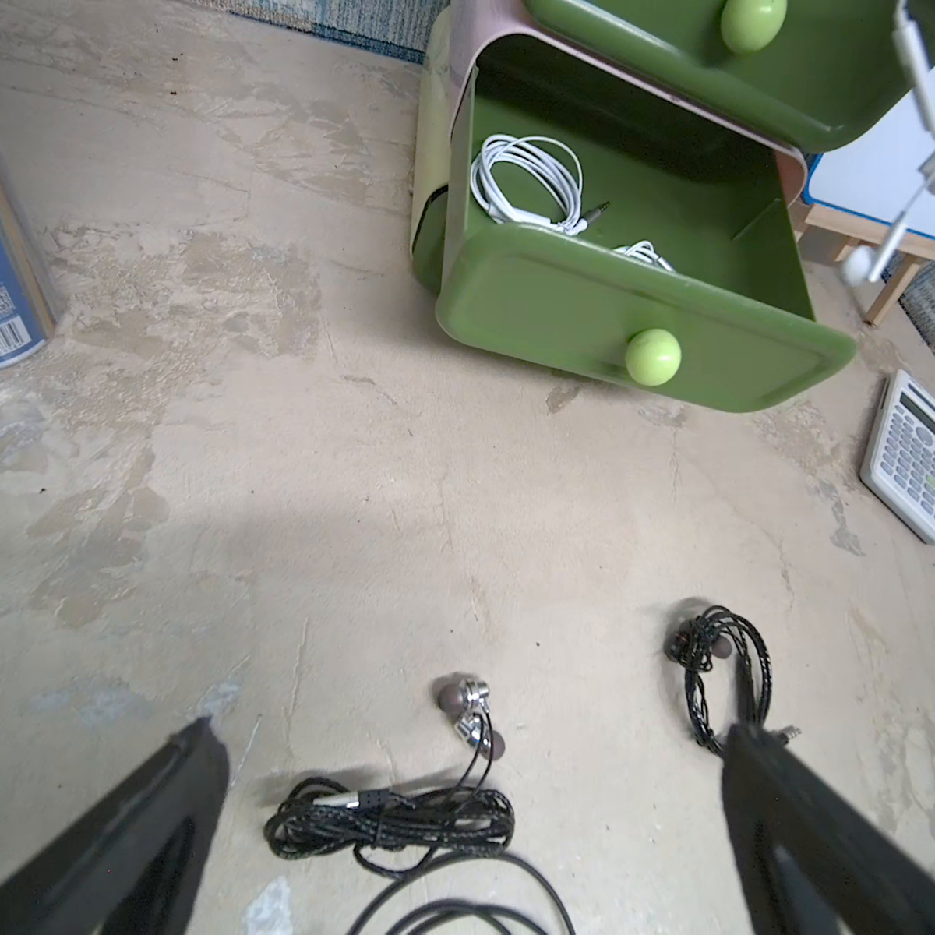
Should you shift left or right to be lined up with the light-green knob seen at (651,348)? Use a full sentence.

The lateral correction needed for the light-green knob seen at (651,348) is to the right.

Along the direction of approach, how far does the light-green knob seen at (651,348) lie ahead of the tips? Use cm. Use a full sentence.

For the fingertips to be even with the light-green knob seen at (651,348), the arm must advance 15.8 cm.

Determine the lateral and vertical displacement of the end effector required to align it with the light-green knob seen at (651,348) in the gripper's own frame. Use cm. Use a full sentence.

To line the gripper up with the light-green knob seen at (651,348) in its own frame, it should move 7.4 cm right and 2.5 cm up.

